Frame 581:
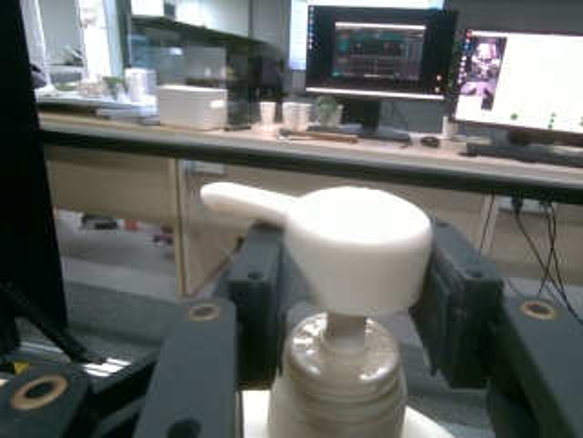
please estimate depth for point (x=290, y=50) around 3.97 metres
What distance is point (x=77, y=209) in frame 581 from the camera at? around 1.77 metres
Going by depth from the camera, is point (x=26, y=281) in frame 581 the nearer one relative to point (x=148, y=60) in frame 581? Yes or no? yes
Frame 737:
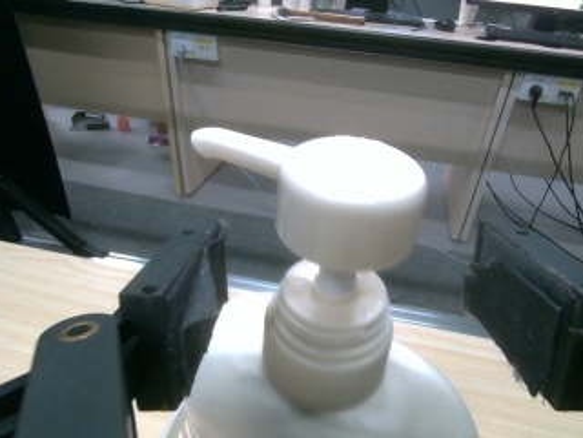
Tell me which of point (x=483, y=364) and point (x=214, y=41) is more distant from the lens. point (x=214, y=41)
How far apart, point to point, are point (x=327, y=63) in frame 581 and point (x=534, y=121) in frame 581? around 0.86 metres
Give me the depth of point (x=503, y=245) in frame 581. around 1.39 metres
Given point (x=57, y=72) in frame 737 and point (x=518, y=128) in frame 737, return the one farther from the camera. point (x=57, y=72) in frame 737
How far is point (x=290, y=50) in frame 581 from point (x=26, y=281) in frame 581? around 3.36 metres
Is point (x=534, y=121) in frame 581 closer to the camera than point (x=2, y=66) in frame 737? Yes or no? no
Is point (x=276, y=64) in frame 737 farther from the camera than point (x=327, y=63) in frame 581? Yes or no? no
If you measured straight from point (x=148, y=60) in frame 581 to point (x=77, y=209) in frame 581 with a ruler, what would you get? around 3.53 metres
